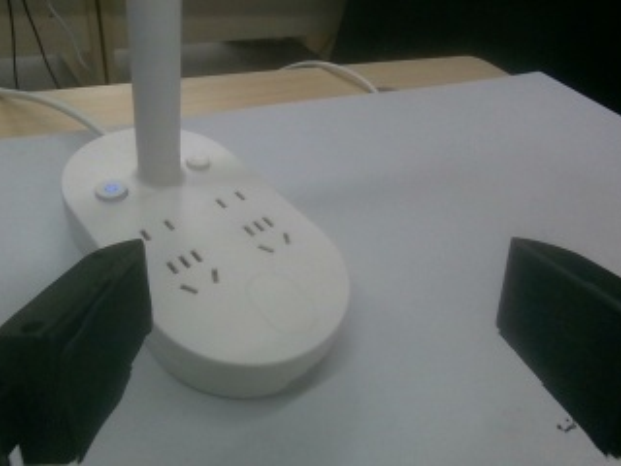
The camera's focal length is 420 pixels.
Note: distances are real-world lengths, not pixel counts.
(1) How far is pixel x=480, y=150 located from pixel x=427, y=439? Roughly is fine. Tell me briefly.
Solution: Around 28 cm, point to point.
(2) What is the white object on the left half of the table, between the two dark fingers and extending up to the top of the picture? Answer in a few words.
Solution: A power strip with an upright post
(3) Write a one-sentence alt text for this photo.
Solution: A white oval base with power outlets, buttons and an upright post sits on a pale tabletop, seen between two dark gripper fingers.
(4) Estimate how far the small button at x=111, y=191 lies from pixel x=392, y=348 in the physical scene. Roughly is fine. Tell me briefly.
Solution: About 16 cm.
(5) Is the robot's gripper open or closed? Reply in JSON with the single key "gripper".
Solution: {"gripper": "open"}
